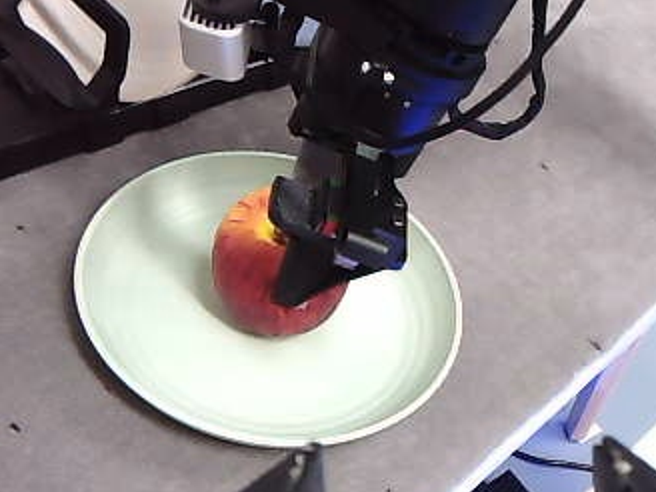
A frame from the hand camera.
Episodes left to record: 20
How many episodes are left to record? 20 episodes
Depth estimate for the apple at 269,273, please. 445 millimetres
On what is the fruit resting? On the plate.
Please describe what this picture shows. A black robotic arm is positioned over a red and yellow apple on a pale green plate, which rests on a grey surface.
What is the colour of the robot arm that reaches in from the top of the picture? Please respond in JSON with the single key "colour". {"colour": "black"}
